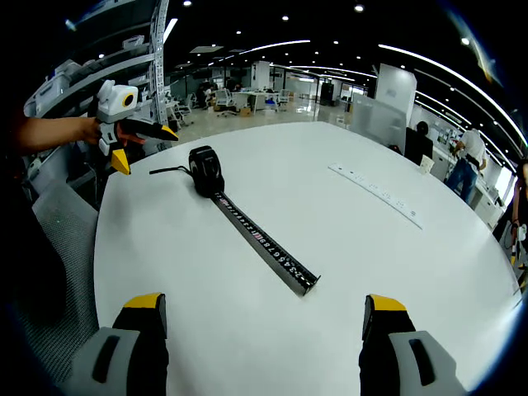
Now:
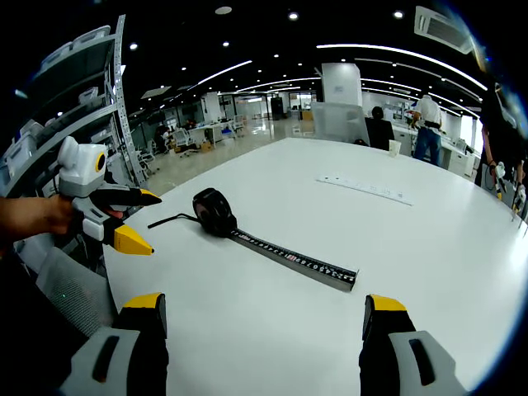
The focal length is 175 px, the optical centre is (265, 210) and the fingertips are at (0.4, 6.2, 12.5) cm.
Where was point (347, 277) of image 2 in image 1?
[304, 279]
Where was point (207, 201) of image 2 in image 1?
[199, 157]
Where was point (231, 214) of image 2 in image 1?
[220, 176]
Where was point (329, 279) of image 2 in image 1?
[285, 273]
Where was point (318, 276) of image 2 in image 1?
[275, 266]
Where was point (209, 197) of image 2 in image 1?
[202, 154]
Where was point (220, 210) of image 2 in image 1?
[207, 169]
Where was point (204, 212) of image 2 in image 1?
[194, 168]
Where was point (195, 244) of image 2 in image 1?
[180, 196]
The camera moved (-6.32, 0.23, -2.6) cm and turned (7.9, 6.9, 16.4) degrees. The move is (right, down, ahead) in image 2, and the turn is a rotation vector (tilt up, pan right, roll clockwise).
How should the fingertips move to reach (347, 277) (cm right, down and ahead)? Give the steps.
Same point in image 1: (304, 279)
Lens distortion: too large to triangulate
Depth: about 20.5 cm
Right of the camera: about 11.0 cm
Down from the camera: about 9.0 cm
From the fingertips = (right, down, depth) - fingertips = (11.0, 9.0, 20.5) - (0.4, 6.2, 12.5) = (10.6, 2.8, 8.0) cm
If I closed now, would that point be between the fingertips? no
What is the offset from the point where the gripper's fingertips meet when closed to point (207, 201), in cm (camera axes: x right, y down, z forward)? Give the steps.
Same point in image 1: (199, 157)
Lens distortion: too large to triangulate
Depth: about 29.9 cm
Right of the camera: about -10.4 cm
Down from the camera: about -1.6 cm
From the fingertips = (right, down, depth) - fingertips = (-10.4, -1.6, 29.9) - (0.4, 6.2, 12.5) = (-10.8, -7.8, 17.4) cm
If I closed now, would that point be between the fingertips? no
